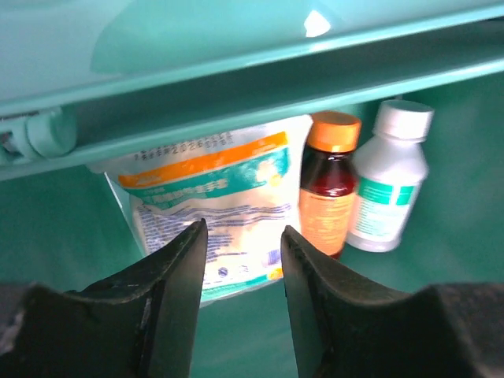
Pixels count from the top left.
[INFO] forward reach from the jaw tips to the brown orange-capped bottle located at (327, 193): 3.5 centimetres.
[INFO] TCP to the printed sachet located at (209, 197) along tool axis: 0.9 centimetres.
[INFO] fingertip approach offset of the white bottle located at (390, 185): 4.4 centimetres.
